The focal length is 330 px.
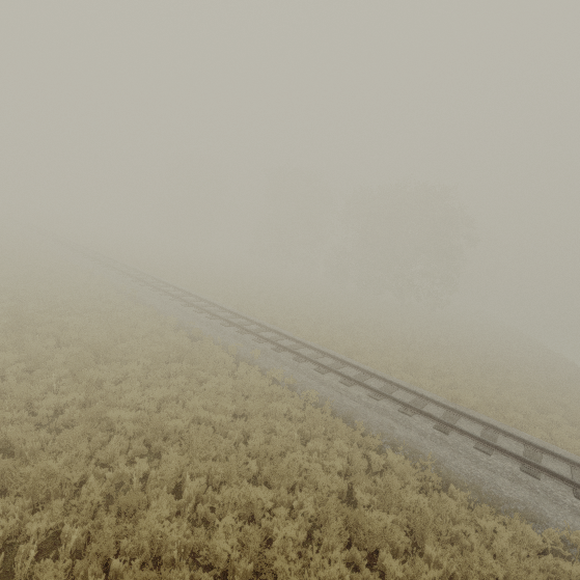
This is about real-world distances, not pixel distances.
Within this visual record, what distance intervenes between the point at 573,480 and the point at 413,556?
18.7 ft

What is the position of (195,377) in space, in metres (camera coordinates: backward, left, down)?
(-11.41, 3.17, 2.95)

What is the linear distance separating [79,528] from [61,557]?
0.39 m

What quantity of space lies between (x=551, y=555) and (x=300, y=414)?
6.49 m

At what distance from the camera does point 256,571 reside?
5.70 meters

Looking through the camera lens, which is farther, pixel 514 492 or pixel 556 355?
pixel 556 355

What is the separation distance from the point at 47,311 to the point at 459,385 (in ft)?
64.0

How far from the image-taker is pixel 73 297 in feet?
57.5

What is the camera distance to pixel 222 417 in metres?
9.20

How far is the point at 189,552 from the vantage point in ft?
17.8

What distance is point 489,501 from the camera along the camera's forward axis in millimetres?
8148

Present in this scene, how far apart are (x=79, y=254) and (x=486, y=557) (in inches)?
1283

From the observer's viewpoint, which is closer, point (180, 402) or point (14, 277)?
point (180, 402)

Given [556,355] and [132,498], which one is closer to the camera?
[132,498]

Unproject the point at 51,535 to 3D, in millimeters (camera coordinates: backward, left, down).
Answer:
(-5666, 3916, 4050)

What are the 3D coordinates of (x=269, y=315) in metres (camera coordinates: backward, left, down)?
(-22.76, 1.37, 1.77)

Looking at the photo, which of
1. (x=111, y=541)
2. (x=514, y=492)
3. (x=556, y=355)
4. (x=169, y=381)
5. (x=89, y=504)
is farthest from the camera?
(x=556, y=355)

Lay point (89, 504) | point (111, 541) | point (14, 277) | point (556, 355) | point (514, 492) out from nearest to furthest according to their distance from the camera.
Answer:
point (111, 541) → point (89, 504) → point (514, 492) → point (14, 277) → point (556, 355)

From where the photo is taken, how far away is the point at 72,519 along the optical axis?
576 centimetres
